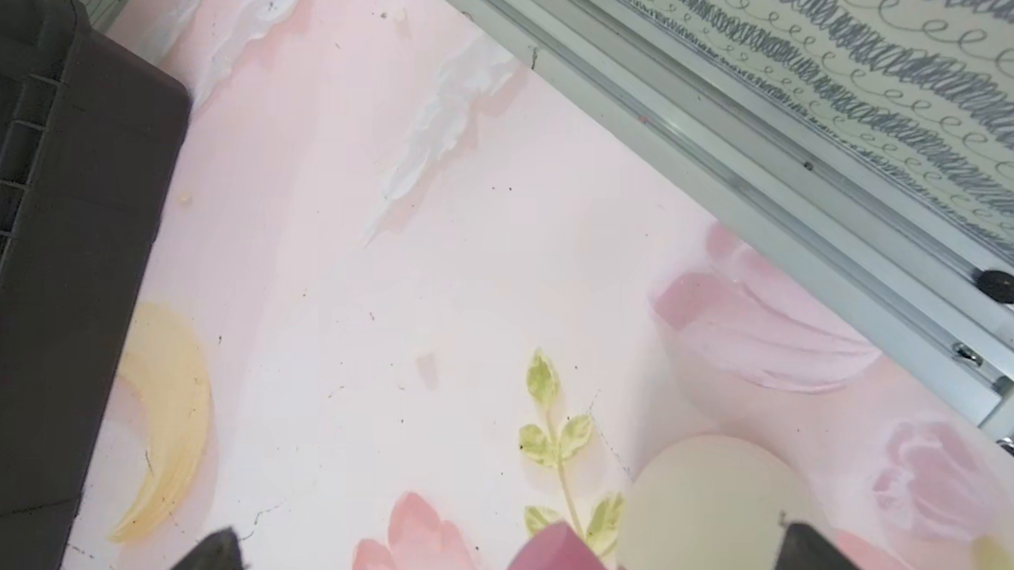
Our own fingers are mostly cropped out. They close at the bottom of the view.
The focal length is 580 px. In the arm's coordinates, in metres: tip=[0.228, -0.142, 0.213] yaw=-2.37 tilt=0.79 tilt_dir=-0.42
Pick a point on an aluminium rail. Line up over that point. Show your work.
Aluminium rail: at (667, 88)
Going straight down, the gripper lands at: (649, 453)
Gap right in the picture ≈ 0.017 m
Gap up in the picture ≈ 0.186 m
Picture right, in the arm's axes = (cos(yaw), sin(yaw)) = (cos(-2.37), sin(-2.37)) = (-0.717, -0.697)
Picture up, in the arm's axes = (-sin(yaw), cos(yaw)) = (0.697, -0.717)
Move = gap right × picture right + gap up × picture up = 0.017 × (-0.717, -0.697) + 0.186 × (0.697, -0.717) = (0.117, -0.145) m
Target = tip + move = (0.228, -0.142) + (0.117, -0.145) = (0.345, -0.287) m
Length of the move = √(0.117² + (-0.145)²) = 0.186 m
Lined up to begin with (within 0.02 m)? 0.186 ≥ 0.02, so no
